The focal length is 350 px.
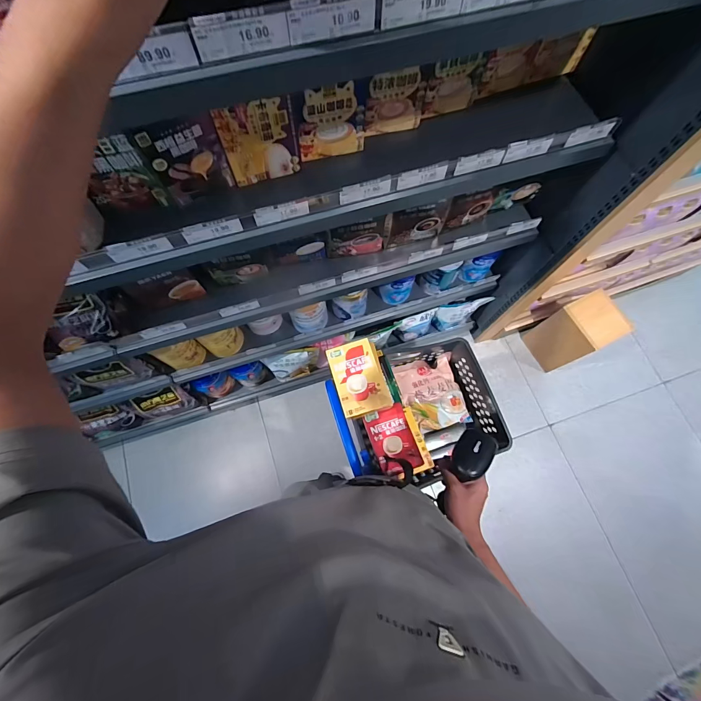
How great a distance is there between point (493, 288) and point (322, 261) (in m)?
0.726

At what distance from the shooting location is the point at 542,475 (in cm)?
148.8

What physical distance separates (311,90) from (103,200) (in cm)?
40.3

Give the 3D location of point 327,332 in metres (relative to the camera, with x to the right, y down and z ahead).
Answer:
(-0.079, -0.064, 1.218)

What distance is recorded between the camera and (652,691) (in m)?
1.141

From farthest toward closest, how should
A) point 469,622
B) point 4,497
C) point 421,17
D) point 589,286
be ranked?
point 589,286 → point 421,17 → point 469,622 → point 4,497

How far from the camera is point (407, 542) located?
1.268ft

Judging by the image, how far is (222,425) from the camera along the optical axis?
5.030ft

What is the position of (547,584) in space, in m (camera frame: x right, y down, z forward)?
(0.789, 0.935, 1.393)

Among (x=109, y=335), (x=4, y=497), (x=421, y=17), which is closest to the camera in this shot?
(x=4, y=497)

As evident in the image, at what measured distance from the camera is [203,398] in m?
1.381

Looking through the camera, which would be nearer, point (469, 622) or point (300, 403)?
point (469, 622)

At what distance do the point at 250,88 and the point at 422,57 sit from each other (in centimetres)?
30.4

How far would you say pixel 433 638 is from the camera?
247mm

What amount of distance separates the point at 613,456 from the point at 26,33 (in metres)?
2.029

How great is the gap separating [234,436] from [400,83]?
137.8 cm

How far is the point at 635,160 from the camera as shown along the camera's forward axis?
0.714 meters

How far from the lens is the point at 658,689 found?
1.138 meters

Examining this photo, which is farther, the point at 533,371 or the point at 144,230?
the point at 533,371

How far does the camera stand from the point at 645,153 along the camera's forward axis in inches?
27.19

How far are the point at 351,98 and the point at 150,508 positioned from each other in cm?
156.8

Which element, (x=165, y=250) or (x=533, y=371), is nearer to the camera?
(x=165, y=250)

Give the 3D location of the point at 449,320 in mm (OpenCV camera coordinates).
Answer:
(410, -124, 1437)
